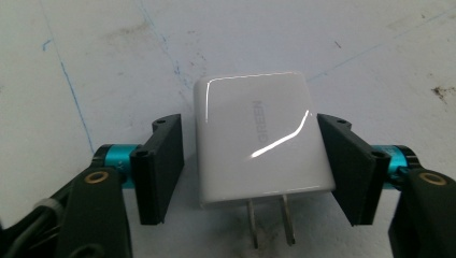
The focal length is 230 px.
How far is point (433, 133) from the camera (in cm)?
11.5
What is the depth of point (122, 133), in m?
0.112
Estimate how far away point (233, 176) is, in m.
0.073
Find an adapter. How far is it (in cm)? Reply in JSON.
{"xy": [264, 162], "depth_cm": 7.5}
